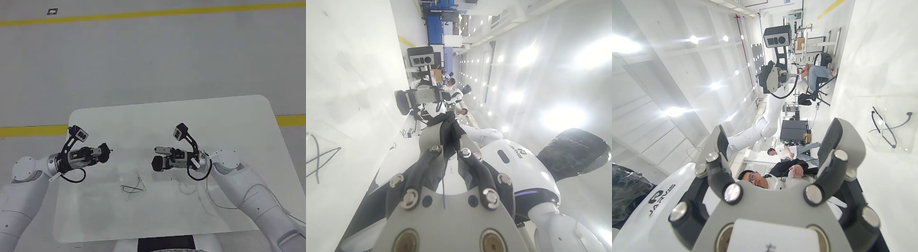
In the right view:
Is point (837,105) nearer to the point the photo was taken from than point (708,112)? Yes.
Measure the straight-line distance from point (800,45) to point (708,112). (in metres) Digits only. 4.13
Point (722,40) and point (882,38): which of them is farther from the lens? point (722,40)
